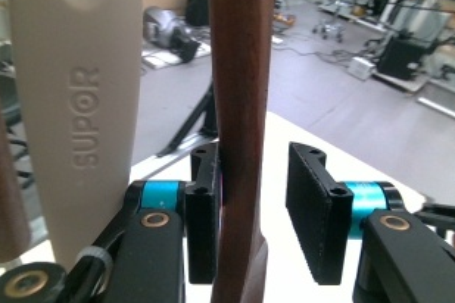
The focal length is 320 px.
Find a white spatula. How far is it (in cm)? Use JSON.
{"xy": [77, 116], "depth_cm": 6.2}
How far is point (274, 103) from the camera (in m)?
2.28
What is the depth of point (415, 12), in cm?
285.5
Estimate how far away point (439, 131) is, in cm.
248.1
